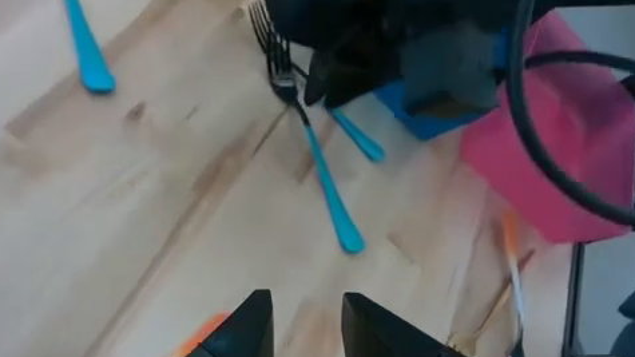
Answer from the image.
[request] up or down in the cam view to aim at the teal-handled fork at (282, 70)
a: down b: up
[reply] b
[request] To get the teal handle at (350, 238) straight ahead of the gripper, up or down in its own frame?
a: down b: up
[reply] a
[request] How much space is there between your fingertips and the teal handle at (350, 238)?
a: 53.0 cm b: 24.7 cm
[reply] b
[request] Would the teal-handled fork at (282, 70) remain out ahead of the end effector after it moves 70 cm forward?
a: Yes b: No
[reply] b
